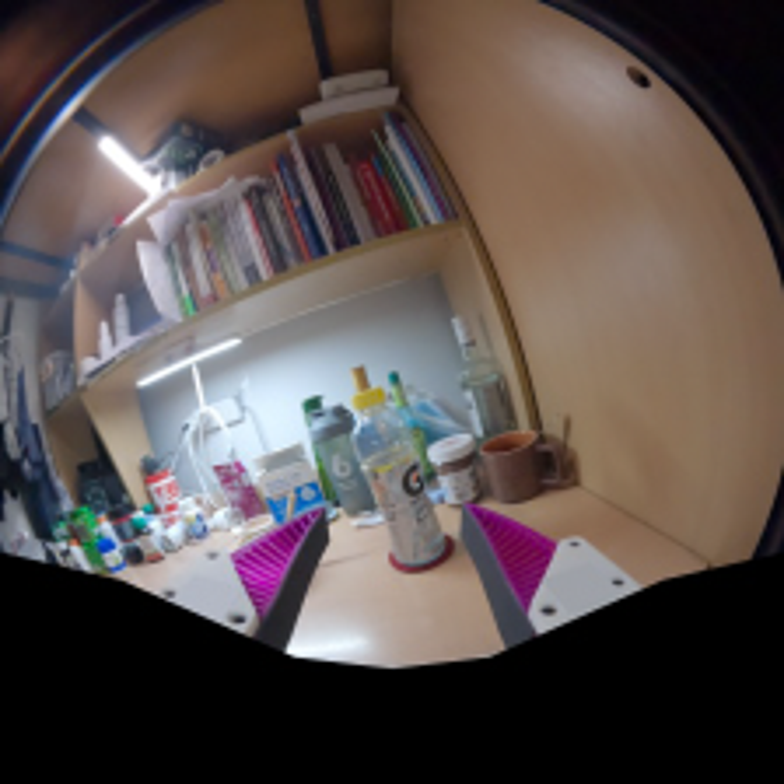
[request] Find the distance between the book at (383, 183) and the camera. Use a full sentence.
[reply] The camera's distance to the book at (383, 183) comes out to 21.1 inches.
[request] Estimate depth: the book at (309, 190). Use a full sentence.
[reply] The book at (309, 190) appears at a camera distance of 18.8 inches.
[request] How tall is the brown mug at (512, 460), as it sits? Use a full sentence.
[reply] The brown mug at (512, 460) stands 3.7 inches high.
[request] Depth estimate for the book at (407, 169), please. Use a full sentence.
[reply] Relative to the camera, the book at (407, 169) sits at a depth of 19.4 inches.
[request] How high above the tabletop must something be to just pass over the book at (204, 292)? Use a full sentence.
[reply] Measured up from the tabletop, the highest point of the book at (204, 292) is at 26.7 inches.
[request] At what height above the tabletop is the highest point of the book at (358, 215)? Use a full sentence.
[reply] Measured up from the tabletop, the highest point of the book at (358, 215) is at 29.8 inches.
